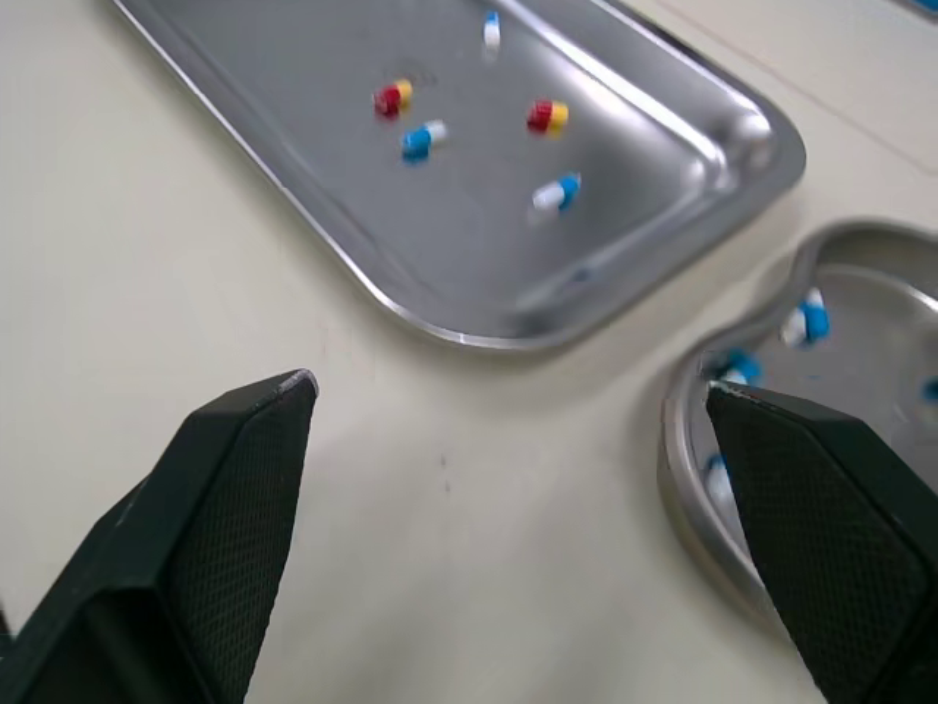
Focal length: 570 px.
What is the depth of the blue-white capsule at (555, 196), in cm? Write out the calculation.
Real size ≈ 2.2 cm
Endpoints: (534, 207), (580, 184)
Size in the image = sqrt((580 - 534)^2 + (207 - 184)^2) = 51 px
Depth = focal length * real size / size in the image = 570 * 2.2 / 51 = 24.6 cm
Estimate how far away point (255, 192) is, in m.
0.209
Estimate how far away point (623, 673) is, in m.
0.138
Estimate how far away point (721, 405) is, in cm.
9.6
